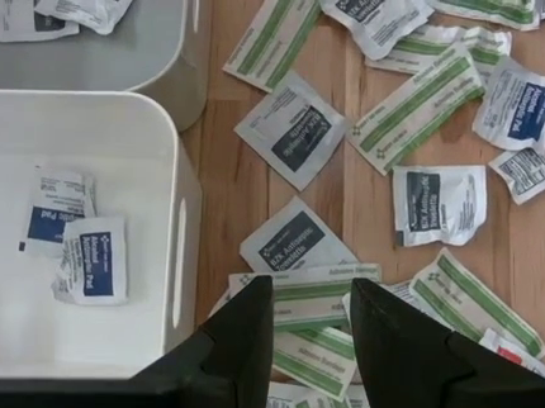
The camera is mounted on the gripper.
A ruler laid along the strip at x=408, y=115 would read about 3.2 in.
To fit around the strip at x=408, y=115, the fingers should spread 1.3 in.
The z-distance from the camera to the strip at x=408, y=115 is 9.7 in.
